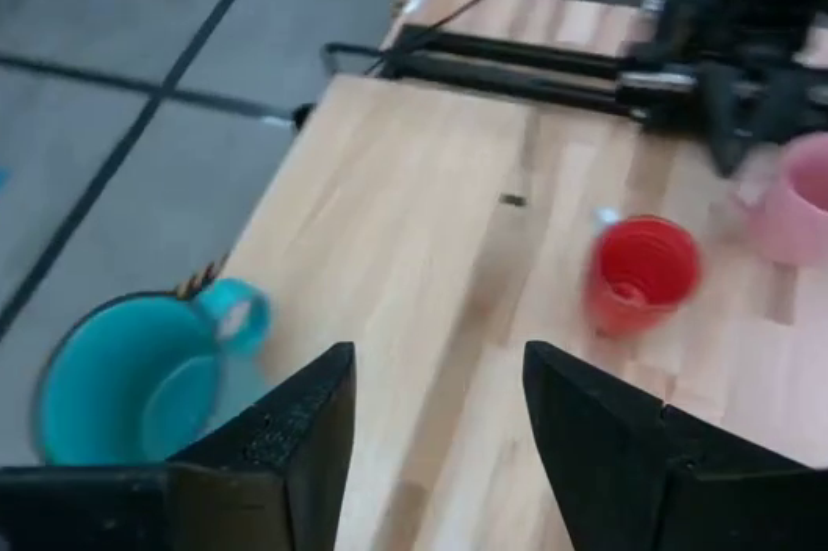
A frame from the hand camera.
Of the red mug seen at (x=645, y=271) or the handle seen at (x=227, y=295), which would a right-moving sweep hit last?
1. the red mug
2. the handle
1
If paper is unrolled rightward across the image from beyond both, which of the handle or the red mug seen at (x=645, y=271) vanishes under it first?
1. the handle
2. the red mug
1
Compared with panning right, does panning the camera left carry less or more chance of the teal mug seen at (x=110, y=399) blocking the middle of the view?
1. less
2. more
2
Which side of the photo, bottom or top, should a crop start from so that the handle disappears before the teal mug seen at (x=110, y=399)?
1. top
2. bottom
1
